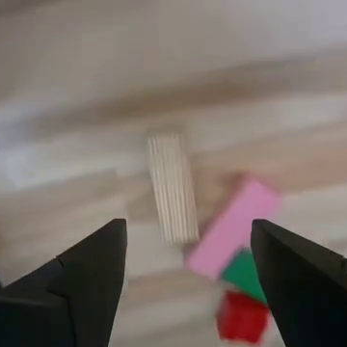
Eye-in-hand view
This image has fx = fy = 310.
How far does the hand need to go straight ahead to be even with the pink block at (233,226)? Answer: 8.8 cm
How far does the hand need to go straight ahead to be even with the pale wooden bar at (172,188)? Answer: 9.1 cm
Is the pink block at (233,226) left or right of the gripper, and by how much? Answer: Right by 3.7 cm
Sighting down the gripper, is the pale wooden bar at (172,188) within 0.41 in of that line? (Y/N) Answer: N
